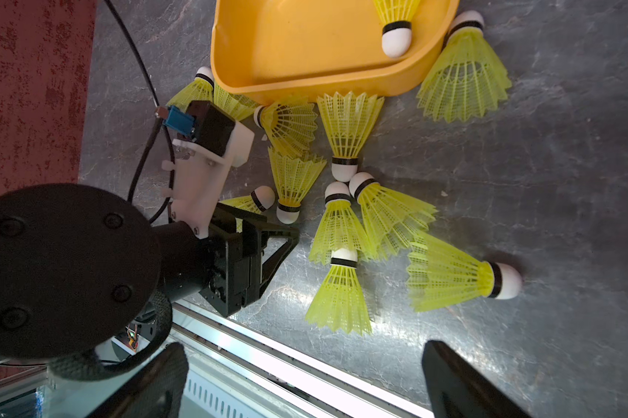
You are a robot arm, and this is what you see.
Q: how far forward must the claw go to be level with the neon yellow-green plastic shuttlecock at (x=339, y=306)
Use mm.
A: 108
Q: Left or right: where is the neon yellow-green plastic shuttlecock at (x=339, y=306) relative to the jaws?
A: right
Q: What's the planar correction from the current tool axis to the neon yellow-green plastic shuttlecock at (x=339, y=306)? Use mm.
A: 31 to the right, 83 down
